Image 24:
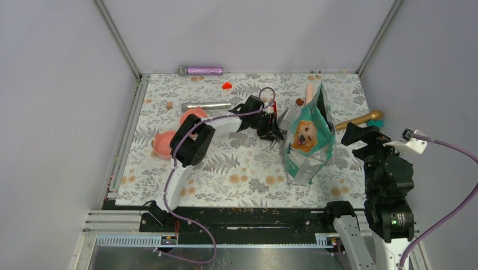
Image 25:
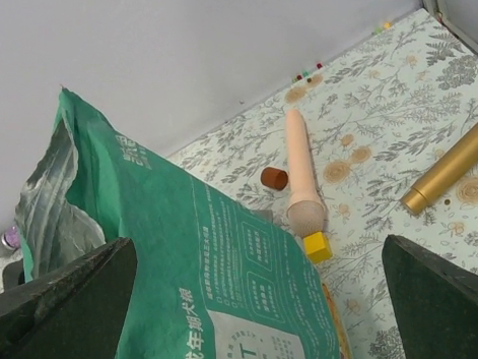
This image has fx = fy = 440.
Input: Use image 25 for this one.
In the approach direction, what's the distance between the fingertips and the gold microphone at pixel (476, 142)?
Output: about 11.3 inches
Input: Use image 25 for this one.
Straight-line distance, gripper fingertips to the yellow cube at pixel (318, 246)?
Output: about 15.5 inches
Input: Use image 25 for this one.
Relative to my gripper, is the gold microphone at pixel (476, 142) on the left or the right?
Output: right
